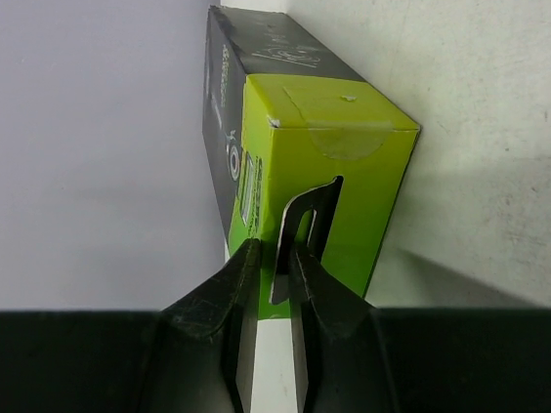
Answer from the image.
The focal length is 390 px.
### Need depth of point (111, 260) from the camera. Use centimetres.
56.8 cm.

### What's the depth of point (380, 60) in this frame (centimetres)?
15.9 cm.

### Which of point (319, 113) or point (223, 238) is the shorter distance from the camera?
Point (319, 113).

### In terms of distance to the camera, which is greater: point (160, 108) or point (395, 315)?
Point (160, 108).

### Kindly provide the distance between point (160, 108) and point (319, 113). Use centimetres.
48.7 cm.

